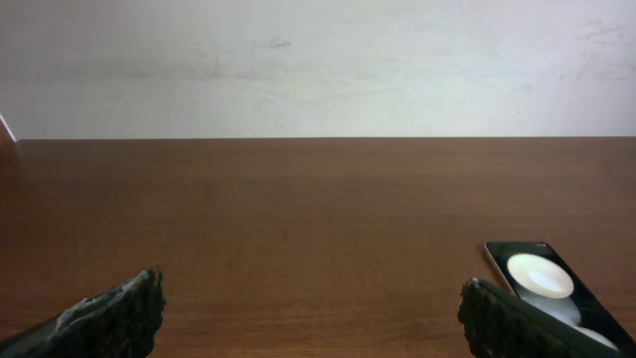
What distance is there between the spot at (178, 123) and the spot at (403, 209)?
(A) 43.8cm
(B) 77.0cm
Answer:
A
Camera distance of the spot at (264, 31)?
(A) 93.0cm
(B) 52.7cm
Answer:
B
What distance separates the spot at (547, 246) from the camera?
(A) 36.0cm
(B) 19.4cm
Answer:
A
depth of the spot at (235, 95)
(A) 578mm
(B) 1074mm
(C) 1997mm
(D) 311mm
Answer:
A
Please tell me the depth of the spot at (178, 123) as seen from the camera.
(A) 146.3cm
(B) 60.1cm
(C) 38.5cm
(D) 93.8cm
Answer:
B
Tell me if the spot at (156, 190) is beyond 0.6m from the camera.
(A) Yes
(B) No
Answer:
B
